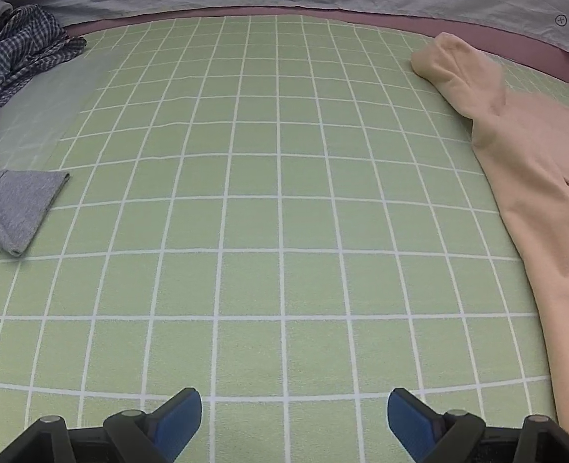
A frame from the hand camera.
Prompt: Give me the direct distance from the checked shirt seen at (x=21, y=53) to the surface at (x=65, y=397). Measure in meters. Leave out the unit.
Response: 0.521

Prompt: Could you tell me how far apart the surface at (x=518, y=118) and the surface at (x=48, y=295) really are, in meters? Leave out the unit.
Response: 0.518

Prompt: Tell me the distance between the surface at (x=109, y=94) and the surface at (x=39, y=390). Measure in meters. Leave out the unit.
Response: 0.313

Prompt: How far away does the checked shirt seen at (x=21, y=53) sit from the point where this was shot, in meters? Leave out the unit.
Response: 0.411

